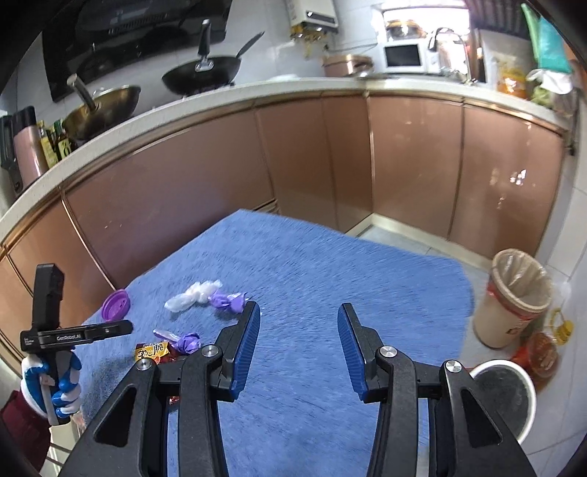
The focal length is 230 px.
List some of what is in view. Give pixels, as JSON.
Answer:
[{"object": "beige lined waste bin", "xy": [514, 297]}]

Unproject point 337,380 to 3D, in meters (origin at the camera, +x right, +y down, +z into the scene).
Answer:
(0.044, 0.147, 0.223)

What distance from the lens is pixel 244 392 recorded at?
0.737 ft

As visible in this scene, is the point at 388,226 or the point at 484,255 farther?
the point at 388,226

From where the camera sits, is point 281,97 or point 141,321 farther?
point 281,97

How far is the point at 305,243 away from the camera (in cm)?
43.6

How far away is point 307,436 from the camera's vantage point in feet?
0.573

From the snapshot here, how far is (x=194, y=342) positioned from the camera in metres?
0.259

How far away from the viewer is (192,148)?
1.615ft

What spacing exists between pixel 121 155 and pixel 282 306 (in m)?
0.490

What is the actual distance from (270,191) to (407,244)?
0.766 meters

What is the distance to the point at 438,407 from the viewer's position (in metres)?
0.053

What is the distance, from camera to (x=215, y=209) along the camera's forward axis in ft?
1.997

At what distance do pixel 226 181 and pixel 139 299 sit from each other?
388mm

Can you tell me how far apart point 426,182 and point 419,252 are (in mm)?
350

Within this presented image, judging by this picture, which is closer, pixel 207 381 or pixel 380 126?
pixel 207 381

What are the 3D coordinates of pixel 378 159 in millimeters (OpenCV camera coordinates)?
(389, -441, 993)

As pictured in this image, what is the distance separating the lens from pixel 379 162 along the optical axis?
39.30 inches
